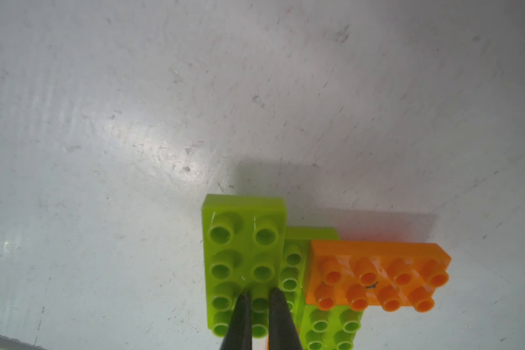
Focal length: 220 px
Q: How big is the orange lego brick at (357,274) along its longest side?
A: 2.7 inches
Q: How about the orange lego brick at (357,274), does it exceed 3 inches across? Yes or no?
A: no
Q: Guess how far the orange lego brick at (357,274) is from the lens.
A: 3.9 inches
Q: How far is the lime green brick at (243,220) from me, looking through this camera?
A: 3.2 inches
